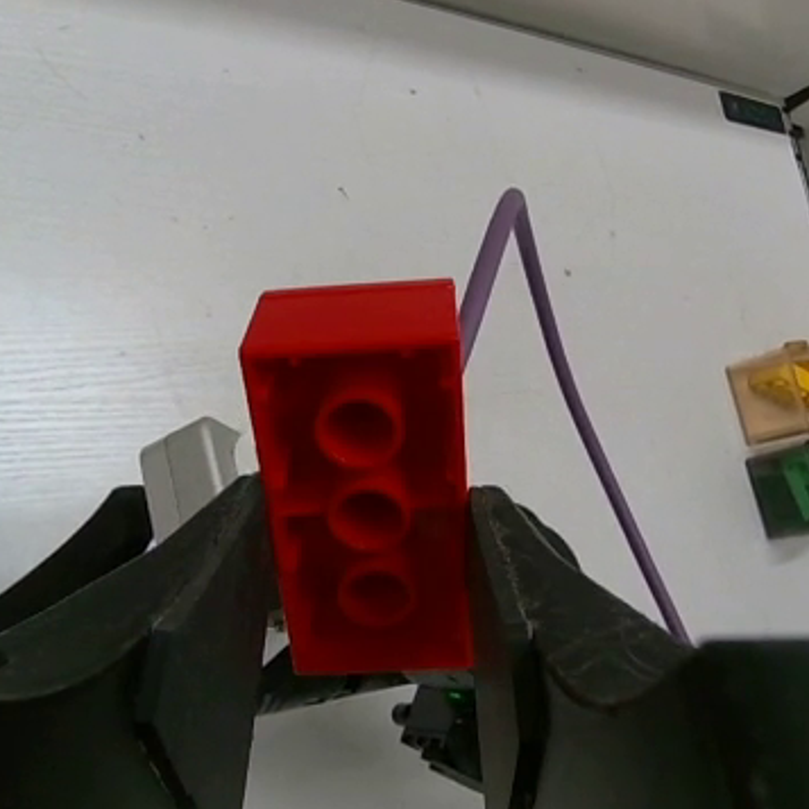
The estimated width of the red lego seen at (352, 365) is three centimetres.
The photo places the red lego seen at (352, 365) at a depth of thirteen centimetres.
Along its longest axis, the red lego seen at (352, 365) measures seven centimetres.
